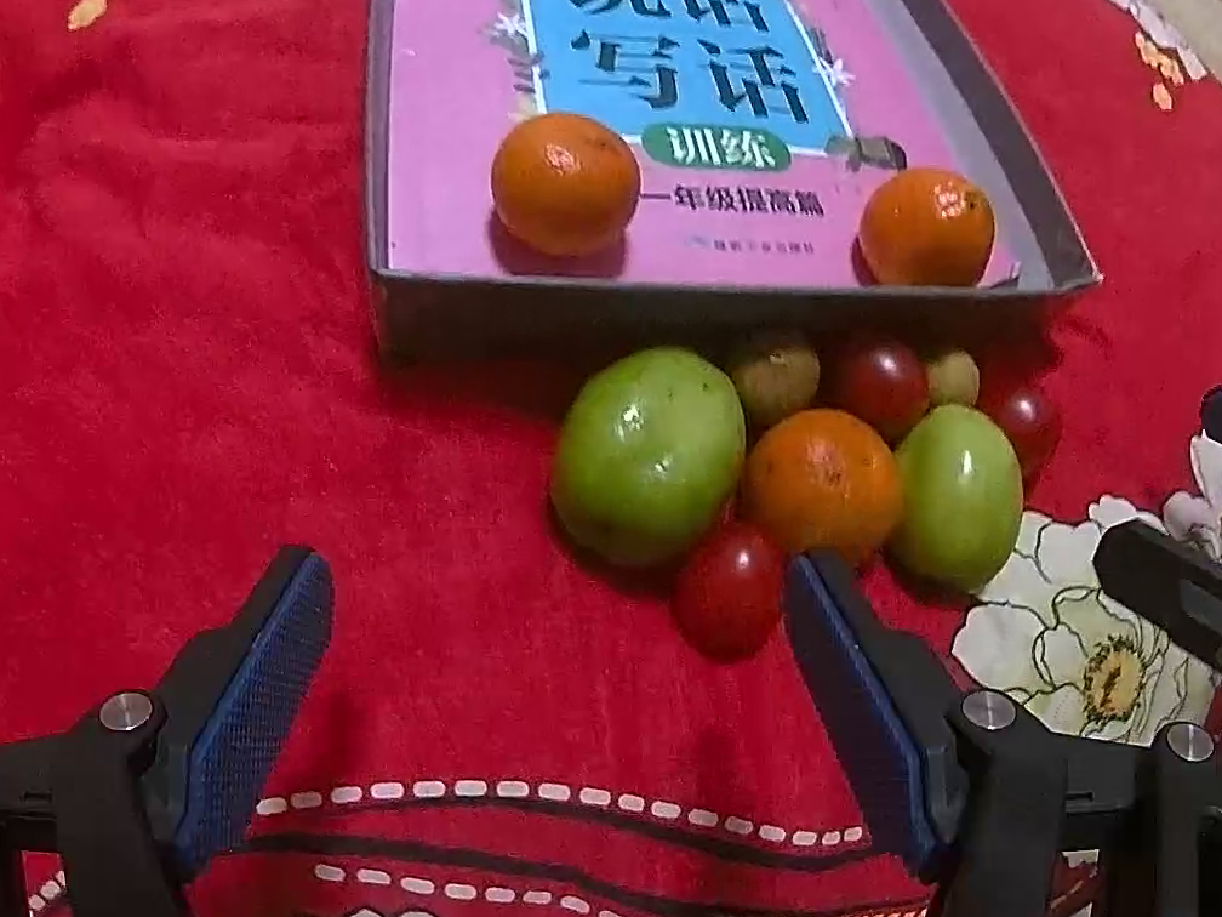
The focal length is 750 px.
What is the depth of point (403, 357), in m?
0.186
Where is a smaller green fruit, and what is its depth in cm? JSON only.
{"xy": [954, 371], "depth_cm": 20.0}
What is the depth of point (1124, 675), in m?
0.173
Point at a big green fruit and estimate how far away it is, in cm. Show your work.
Position in the image: (651, 438)
Opposite edges: (598, 555), (698, 355)
Size in pixels = √((698 − 598)² + (555 − 355)²) = 224 px
Real size ≈ 5.2 cm
Distance = focal length × real size / size in pixels = 750 × 5.2 / 224 = 17.4 cm
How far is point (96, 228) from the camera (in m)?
0.184
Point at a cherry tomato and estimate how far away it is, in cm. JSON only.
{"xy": [725, 585], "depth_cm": 16.3}
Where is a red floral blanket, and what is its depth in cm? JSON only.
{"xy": [11, 360], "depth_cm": 16.1}
